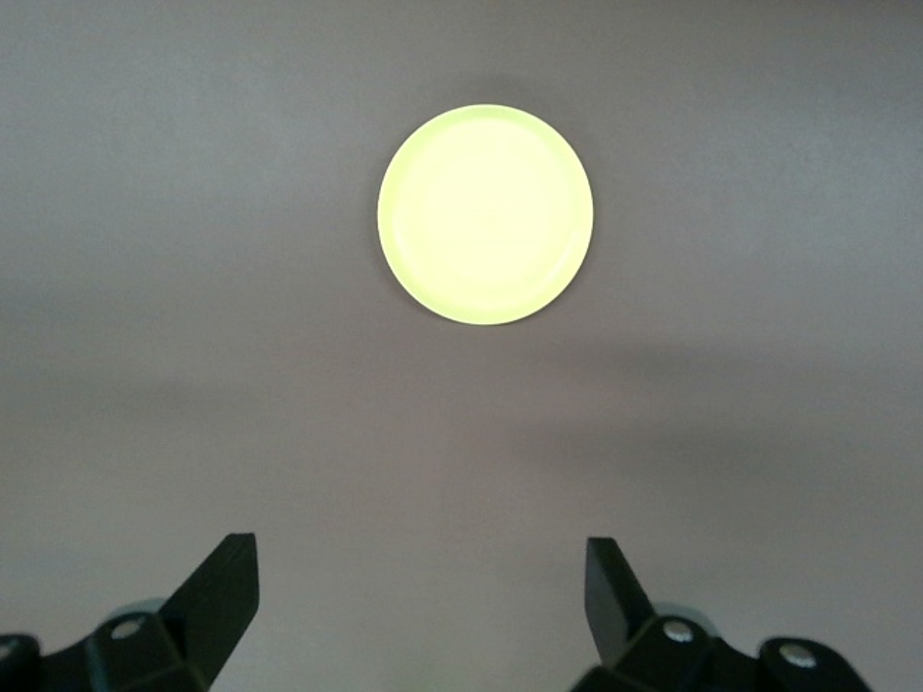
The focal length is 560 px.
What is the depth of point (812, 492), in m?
0.538
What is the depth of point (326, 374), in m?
0.527
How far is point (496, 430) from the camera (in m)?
0.535
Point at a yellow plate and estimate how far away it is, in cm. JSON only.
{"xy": [485, 201], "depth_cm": 49.1}
